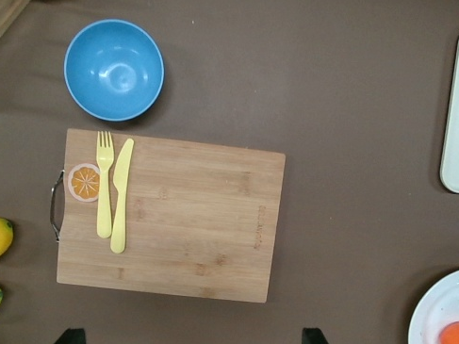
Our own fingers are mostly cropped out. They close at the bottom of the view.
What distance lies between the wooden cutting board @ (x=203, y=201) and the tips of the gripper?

39.9 cm

